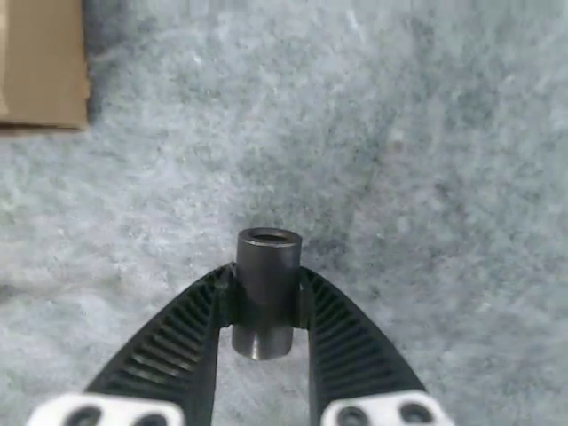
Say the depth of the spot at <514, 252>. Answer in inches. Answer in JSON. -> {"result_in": 5.1}
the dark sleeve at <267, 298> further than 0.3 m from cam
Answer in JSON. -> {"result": false}
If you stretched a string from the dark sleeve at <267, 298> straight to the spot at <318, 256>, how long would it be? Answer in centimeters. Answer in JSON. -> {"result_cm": 2.7}
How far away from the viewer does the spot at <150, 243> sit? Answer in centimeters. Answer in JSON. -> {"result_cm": 13.5}
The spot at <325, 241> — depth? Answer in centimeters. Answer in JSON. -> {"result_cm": 13.2}
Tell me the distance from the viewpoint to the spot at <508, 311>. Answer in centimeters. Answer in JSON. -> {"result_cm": 13.3}
